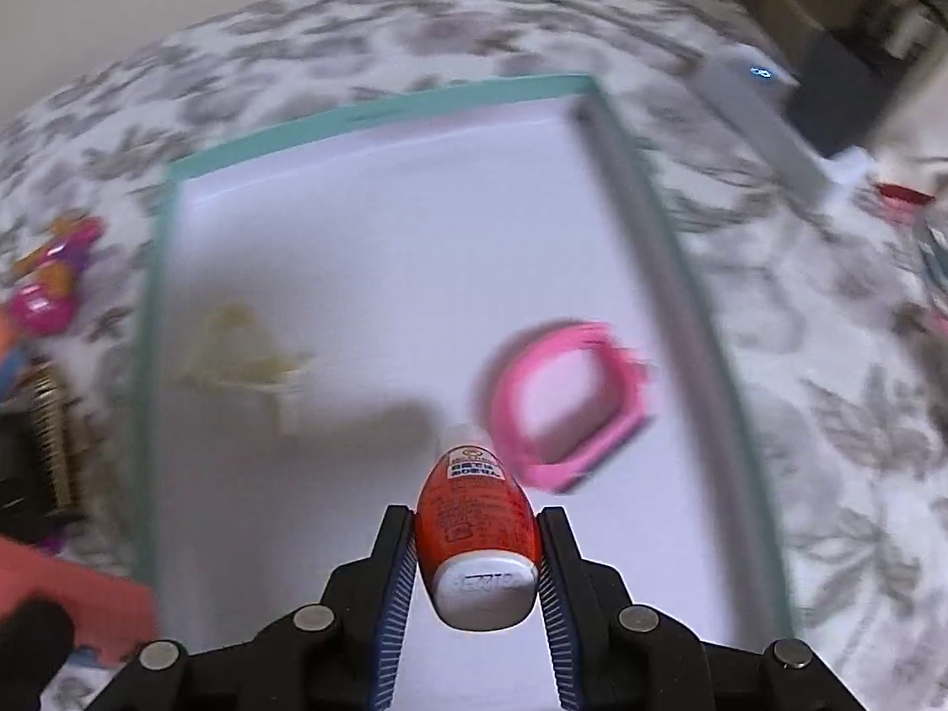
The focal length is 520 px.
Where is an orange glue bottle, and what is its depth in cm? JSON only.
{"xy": [477, 537], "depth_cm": 10.0}
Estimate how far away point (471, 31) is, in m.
0.288
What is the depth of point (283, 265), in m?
0.229
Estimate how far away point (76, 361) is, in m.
0.224
